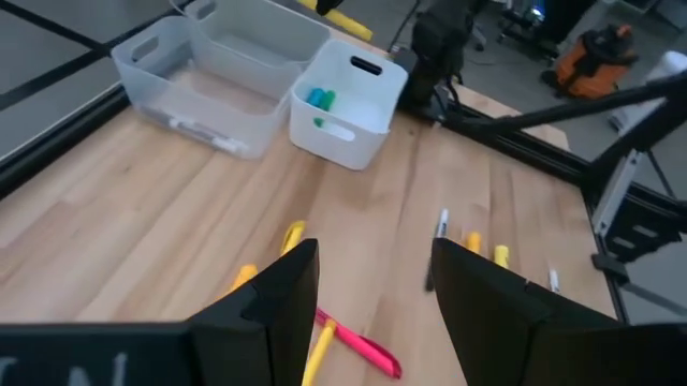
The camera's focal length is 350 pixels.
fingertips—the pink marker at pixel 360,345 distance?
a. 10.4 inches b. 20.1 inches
a. 10.4 inches
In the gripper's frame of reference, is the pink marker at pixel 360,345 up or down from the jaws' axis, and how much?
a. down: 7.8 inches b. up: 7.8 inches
a. down: 7.8 inches
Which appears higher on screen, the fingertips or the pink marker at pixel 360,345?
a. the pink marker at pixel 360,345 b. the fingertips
b. the fingertips
